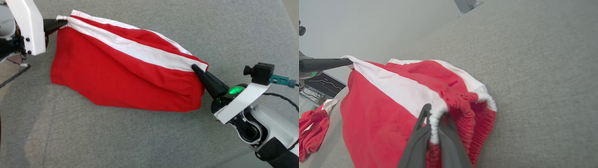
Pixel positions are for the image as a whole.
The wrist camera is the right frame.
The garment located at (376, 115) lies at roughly 0.175m from the camera.
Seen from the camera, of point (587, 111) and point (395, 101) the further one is point (395, 101).
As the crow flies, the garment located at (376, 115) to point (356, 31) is 0.673m.
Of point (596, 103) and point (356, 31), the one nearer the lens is point (596, 103).
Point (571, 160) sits 0.098m from the camera.
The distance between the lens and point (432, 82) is 0.151m.
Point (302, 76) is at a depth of 0.231m.
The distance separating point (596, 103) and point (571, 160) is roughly 0.043m.
